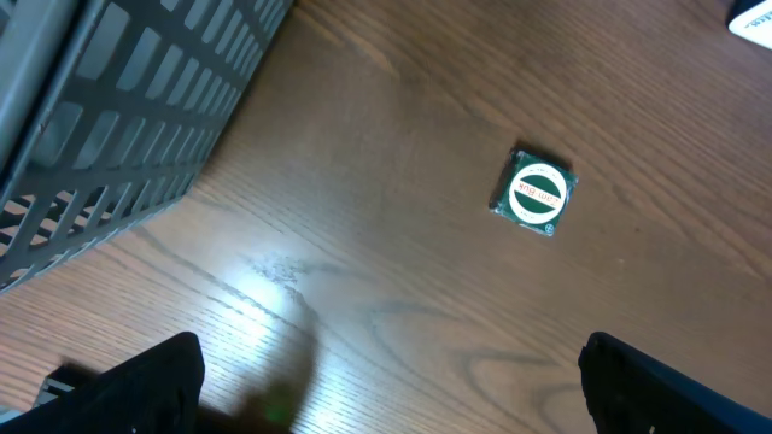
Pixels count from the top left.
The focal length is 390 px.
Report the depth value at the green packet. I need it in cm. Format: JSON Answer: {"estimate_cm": 36.2}
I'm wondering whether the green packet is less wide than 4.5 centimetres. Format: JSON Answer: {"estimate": false}
